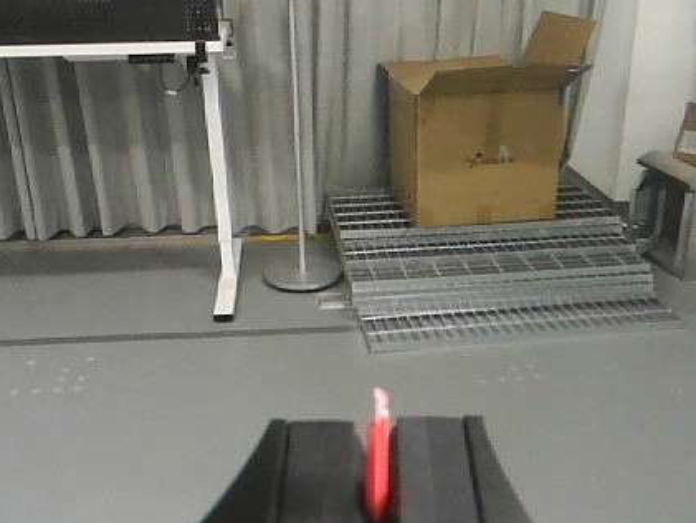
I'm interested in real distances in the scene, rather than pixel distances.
Operator: What is the distance between pixel (670, 14) and pixel (465, 206), measured point to point? Reply in plain English.
Robot: Straight-line distance, pixel (670, 14) to pixel (465, 206): 1.09m.
Operator: Distance, pixel (412, 459) to pixel (182, 267)? Reply in plain English.
Robot: The real-world distance between pixel (412, 459) and pixel (182, 267) is approximately 2.83m.
Operator: Say the depth of pixel (470, 287). Reply in plain English.
Robot: Relative to the camera, pixel (470, 287) sits at a depth of 2.46m.
Operator: What's the distance from my viewpoint to pixel (412, 459)? Reply in plain English.
Robot: Pixel (412, 459) is at a depth of 0.10m.
Operator: Next: pixel (670, 14) or pixel (195, 43), which is closer to the camera? Reply in plain English.
Robot: Looking at pixel (670, 14) and pixel (195, 43), what sits nearer the lens is pixel (195, 43).
